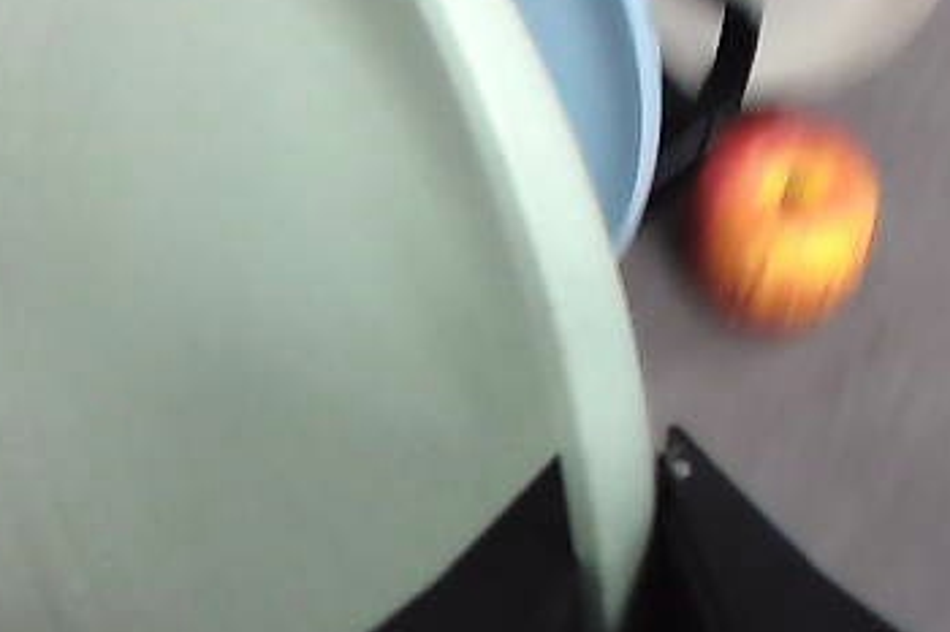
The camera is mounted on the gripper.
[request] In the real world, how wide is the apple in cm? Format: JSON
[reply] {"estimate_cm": 6.3}
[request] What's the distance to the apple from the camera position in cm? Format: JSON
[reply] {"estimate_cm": 42.9}
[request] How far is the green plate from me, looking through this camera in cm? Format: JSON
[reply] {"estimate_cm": 17.4}
